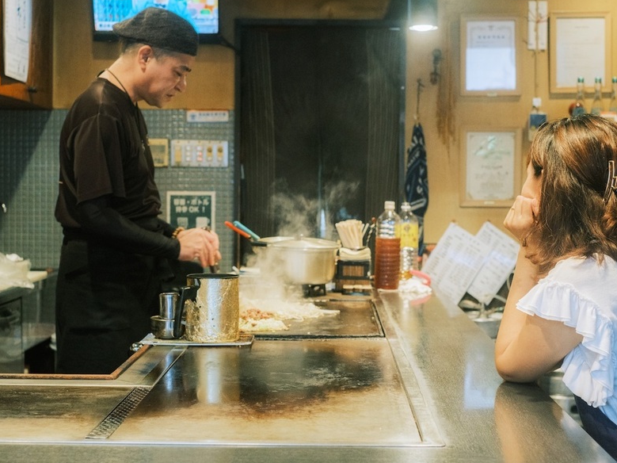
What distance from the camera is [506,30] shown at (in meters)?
4.53

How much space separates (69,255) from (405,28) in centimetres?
291

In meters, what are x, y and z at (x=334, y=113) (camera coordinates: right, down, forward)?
(0.18, -0.79, 4.71)

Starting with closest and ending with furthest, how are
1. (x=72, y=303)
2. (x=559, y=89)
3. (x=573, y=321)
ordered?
(x=573, y=321) < (x=72, y=303) < (x=559, y=89)

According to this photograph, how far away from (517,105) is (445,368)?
3.25 metres

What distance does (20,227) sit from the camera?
464cm

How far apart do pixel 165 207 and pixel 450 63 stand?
210cm

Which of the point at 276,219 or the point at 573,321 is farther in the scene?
the point at 276,219

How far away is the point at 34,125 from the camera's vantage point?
182 inches

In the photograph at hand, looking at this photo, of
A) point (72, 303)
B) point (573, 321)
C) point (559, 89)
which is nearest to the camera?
point (573, 321)

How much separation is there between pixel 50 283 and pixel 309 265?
7.40 feet

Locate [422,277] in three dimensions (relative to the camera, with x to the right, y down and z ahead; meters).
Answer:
(0.56, 0.22, 3.45)

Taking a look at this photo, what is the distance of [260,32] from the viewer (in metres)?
4.64

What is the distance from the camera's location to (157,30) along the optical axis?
8.47 ft

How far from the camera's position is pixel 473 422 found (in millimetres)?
1303

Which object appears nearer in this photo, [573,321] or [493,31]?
[573,321]

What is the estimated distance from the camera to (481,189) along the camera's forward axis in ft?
15.1

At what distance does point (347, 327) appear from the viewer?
224 cm

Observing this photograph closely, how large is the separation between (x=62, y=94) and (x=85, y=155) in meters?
2.46

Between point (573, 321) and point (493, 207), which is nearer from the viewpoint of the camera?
point (573, 321)

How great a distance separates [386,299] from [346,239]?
43 centimetres

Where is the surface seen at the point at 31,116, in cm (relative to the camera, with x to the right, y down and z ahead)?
(-181, -75, 461)

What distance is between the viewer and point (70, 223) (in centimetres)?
251
